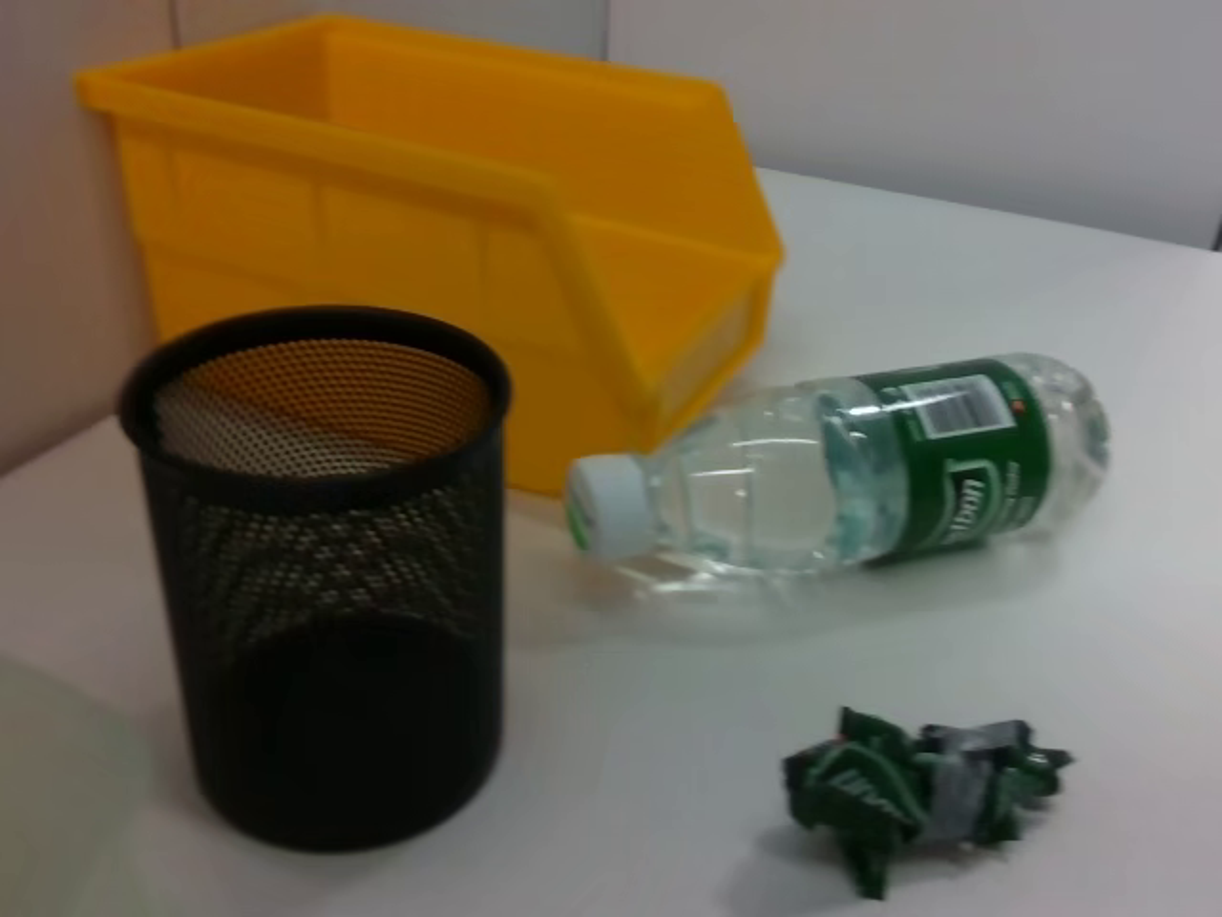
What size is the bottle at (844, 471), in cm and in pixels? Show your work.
Actual span ≈ 18.1 cm
Edge pixels: (569, 521), (1106, 424)
Apparent span = √((1106 - 569)² + (521 - 424)²) = 546 px
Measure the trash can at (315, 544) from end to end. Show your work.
Actual span ≈ 13.0 cm
Edge pixels: (315, 308), (315, 851)
Apparent span = 851 - 308 = 543 px
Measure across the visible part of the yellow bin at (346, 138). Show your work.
Actual span ≈ 24.0 cm
Edge pixels: (129, 197), (764, 312)
Apparent span = √((764 - 129)² + (312 - 197)²) = 645 px
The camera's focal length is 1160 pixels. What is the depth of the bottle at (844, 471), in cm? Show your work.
Depth = focal length · actual span / apparent span = 1160 · 18.1 / 546 = 38.5 cm
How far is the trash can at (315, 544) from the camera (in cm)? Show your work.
Depth = focal length · actual span / apparent span = 1160 · 13.0 / 543 = 27.8 cm
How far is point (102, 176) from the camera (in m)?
0.42
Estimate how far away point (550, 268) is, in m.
0.35
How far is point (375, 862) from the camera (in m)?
0.28
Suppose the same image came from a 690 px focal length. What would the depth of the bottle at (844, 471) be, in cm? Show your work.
Depth = focal length · actual span / apparent span = 690 · 18.1 / 546 = 22.9 cm
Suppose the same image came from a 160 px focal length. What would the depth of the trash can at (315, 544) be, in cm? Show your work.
Depth = focal length · actual span / apparent span = 160 · 13.0 / 543 = 3.8 cm
